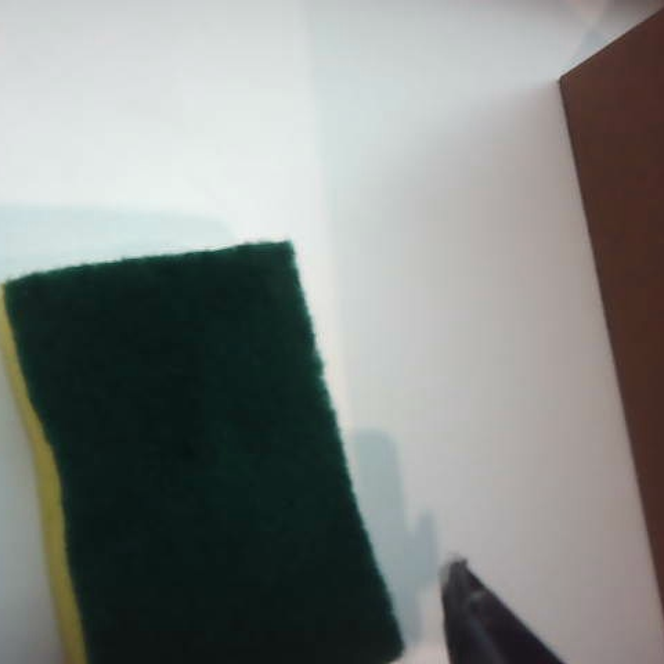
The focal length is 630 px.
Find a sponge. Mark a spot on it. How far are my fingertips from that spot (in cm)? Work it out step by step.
Where the fingertips would meet: pixel (199, 585), depth ≈ 9.5 cm
Sponge: pixel (208, 540), depth ≈ 13.3 cm
Ahead = object depth - fingertip depth = 13.3 - 9.5 = 3.8 cm
Right of the fingertips ≈ -0.2 cm
Down from the fingertips ≈ 0.6 cm
Distance = √(ahead² + right² + down²) = √(3.8² + (-0.2)² + 0.6²) = 3.9 cm
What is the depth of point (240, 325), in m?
0.146
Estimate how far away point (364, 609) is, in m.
0.146
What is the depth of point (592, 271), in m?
0.252
